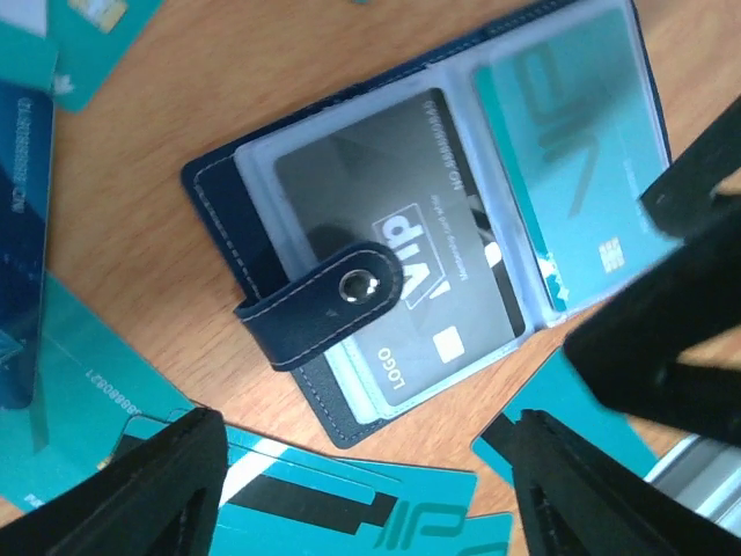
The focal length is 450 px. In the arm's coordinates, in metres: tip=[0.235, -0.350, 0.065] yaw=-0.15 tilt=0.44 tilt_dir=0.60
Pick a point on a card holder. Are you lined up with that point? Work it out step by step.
Card holder: at (225, 203)
Where the gripper would land: (321, 361)
Error right in the image ≈ -0.027 m
Error up in the image ≈ 0.049 m
Image right, in the arm's axes = (cos(yaw), sin(yaw)) = (cos(-0.15), sin(-0.15)) = (0.989, -0.149)
Image up, in the arm's axes = (-sin(yaw), cos(yaw)) = (0.149, 0.989)
Move = error right × image right + error up × image up = -0.027 × (0.989, -0.149) + 0.049 × (0.149, 0.989) = (-0.019, 0.052) m
Goal = tip + move = (0.235, -0.350) + (-0.019, 0.052) = (0.216, -0.298) m
Distance to move = √((-0.019)² + 0.052²) = 0.055 m
Lined up (within 0.02 m)? 0.055 ≥ 0.02, so no
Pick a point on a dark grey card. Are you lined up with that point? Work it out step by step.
Dark grey card: at (389, 180)
Where the gripper would land: (321, 361)
Error right in the image ≈ 0.019 m
Error up in the image ≈ 0.054 m
Image right, in the arm's axes = (cos(yaw), sin(yaw)) = (cos(-0.15), sin(-0.15)) = (0.989, -0.149)
Image up, in the arm's axes = (-sin(yaw), cos(yaw)) = (0.149, 0.989)
Move = error right × image right + error up × image up = 0.019 × (0.989, -0.149) + 0.054 × (0.149, 0.989) = (0.027, 0.051) m
Goal = tip + move = (0.235, -0.350) + (0.027, 0.051) = (0.262, -0.299) m
Distance to move = √(0.027² + 0.051²) = 0.058 m
Lined up (within 0.02 m)? 0.058 ≥ 0.02, so no
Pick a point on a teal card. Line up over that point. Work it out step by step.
Teal card: at (567, 103)
Where the gripper would land: (321, 361)
Error right in the image ≈ 0.078 m
Error up in the image ≈ 0.080 m
Image right, in the arm's axes = (cos(yaw), sin(yaw)) = (cos(-0.15), sin(-0.15)) = (0.989, -0.149)
Image up, in the arm's axes = (-sin(yaw), cos(yaw)) = (0.149, 0.989)
Move = error right × image right + error up × image up = 0.078 × (0.989, -0.149) + 0.080 × (0.149, 0.989) = (0.089, 0.067) m
Goal = tip + move = (0.235, -0.350) + (0.089, 0.067) = (0.324, -0.283) m
Distance to move = √(0.089² + 0.067²) = 0.111 m
Lined up to begin with (within 0.02 m)? 0.111 ≥ 0.02, so no
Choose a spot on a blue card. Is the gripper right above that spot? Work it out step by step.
Blue card: at (27, 110)
Where the gripper would land: (321, 361)
Error right in the image ≈ -0.072 m
Error up in the image ≈ 0.071 m
Image right, in the arm's axes = (cos(yaw), sin(yaw)) = (cos(-0.15), sin(-0.15)) = (0.989, -0.149)
Image up, in the arm's axes = (-sin(yaw), cos(yaw)) = (0.149, 0.989)
Move = error right × image right + error up × image up = -0.072 × (0.989, -0.149) + 0.071 × (0.149, 0.989) = (-0.061, 0.081) m
Goal = tip + move = (0.235, -0.350) + (-0.061, 0.081) = (0.174, -0.269) m
Distance to move = √((-0.061)² + 0.081²) = 0.101 m
Lined up (within 0.02 m)? 0.101 ≥ 0.02, so no
